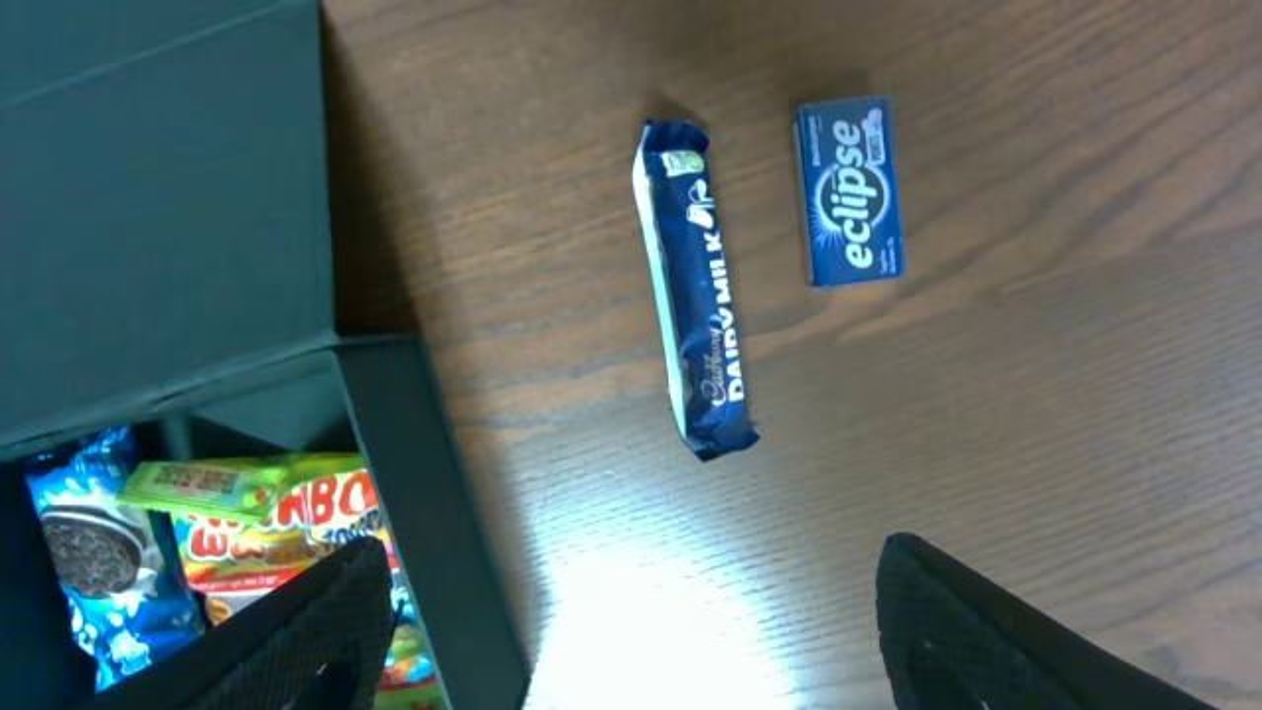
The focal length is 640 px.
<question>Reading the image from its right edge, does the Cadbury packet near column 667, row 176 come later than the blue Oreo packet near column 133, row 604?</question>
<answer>no</answer>
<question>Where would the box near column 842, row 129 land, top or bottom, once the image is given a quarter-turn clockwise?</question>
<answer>bottom</answer>
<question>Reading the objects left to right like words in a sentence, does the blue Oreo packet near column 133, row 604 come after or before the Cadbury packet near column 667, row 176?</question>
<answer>before</answer>
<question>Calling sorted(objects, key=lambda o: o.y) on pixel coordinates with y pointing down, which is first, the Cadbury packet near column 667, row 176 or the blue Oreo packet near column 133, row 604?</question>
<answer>the Cadbury packet</answer>
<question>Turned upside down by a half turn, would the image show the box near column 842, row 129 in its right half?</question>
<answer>no</answer>
